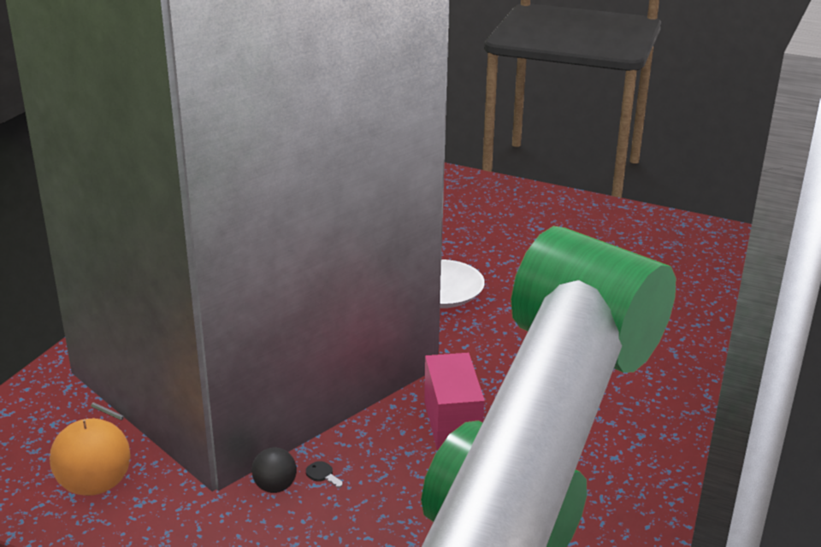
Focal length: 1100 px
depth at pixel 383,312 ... 117cm
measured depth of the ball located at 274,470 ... 106cm
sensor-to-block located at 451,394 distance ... 113cm
